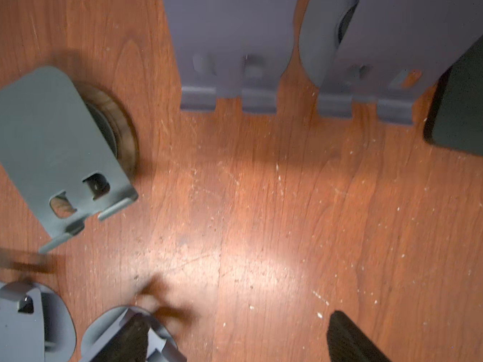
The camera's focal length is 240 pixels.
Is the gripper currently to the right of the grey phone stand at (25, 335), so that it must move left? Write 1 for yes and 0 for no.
1
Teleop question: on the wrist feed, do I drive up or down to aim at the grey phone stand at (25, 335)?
down
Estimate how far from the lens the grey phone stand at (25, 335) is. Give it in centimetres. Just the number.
19.4
